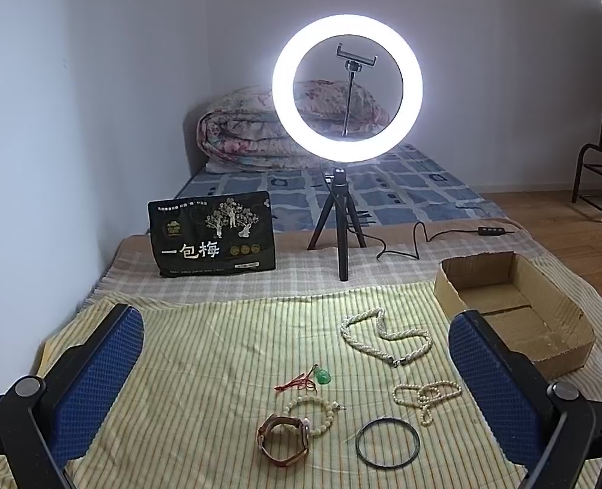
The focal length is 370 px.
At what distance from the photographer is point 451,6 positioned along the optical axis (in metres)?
1.521

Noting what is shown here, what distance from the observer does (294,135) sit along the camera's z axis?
0.621 m

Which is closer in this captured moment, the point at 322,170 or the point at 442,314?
the point at 442,314

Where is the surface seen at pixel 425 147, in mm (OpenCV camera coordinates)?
(686, -519, 1890)

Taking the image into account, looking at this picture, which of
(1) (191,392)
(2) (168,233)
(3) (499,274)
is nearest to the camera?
(1) (191,392)

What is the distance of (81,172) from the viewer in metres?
0.612

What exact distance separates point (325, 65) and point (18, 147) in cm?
152.9

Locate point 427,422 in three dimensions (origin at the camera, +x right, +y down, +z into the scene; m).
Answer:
(0.147, 0.211, 0.380)

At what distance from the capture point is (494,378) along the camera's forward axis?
83 millimetres

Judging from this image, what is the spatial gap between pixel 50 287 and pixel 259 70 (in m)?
1.509

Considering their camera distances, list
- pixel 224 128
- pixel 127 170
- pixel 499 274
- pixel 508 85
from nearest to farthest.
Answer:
pixel 499 274 → pixel 127 170 → pixel 224 128 → pixel 508 85

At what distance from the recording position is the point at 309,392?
0.444 meters

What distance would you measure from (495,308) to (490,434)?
25.4cm

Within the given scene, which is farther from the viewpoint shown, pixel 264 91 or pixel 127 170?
pixel 264 91

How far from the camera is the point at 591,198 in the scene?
1.785m

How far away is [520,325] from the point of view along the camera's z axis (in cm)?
50.3

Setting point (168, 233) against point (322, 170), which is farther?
point (322, 170)

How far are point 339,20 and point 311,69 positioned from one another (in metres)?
1.238

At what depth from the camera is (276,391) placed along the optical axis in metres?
0.445

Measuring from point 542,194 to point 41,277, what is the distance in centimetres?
246.7

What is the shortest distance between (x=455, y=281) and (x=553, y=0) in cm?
210.2

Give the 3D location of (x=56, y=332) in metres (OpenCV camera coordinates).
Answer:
(-0.406, 0.160, 0.512)

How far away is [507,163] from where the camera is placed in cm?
194.1
